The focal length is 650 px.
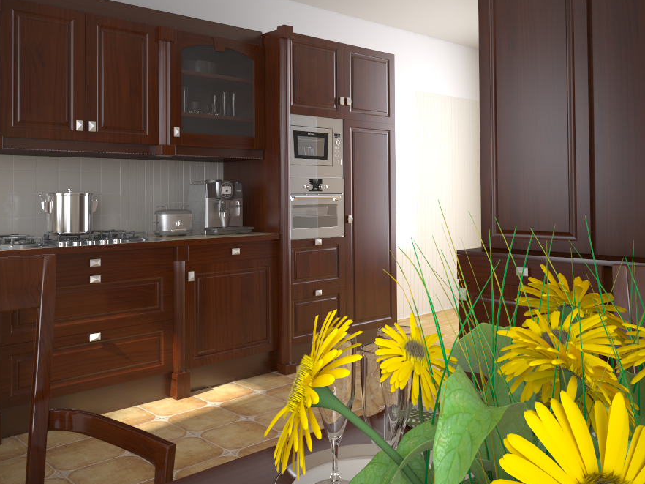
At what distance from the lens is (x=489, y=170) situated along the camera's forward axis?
280 centimetres

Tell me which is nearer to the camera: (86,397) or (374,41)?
(86,397)

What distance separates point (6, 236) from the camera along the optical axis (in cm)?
321

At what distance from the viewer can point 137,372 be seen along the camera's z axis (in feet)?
10.8

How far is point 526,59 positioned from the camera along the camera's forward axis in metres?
2.63

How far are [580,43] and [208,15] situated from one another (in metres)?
2.50

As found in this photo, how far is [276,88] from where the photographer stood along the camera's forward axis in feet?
12.4

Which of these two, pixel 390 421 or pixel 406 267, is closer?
pixel 390 421

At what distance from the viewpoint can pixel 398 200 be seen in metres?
5.42

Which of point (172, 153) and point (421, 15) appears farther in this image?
point (421, 15)

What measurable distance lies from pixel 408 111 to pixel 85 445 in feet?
12.2

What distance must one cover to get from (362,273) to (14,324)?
2.16 meters

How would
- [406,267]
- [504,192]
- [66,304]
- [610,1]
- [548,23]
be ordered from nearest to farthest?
[610,1]
[548,23]
[504,192]
[66,304]
[406,267]

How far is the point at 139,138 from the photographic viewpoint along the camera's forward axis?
334cm

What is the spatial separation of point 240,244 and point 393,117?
1.54m

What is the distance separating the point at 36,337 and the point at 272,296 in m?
2.73

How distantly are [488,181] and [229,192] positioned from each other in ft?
5.38

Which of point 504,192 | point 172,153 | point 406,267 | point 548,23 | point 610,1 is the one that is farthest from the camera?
point 406,267

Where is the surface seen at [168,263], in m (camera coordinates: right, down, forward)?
(-0.79, 0.11, 3.37)

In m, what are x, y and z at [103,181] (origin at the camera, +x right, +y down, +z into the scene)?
(-1.25, -0.34, 3.71)

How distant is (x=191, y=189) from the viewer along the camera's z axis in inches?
152

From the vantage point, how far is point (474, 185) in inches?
242

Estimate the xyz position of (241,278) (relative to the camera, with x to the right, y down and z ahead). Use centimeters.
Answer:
(-45, 20, 368)
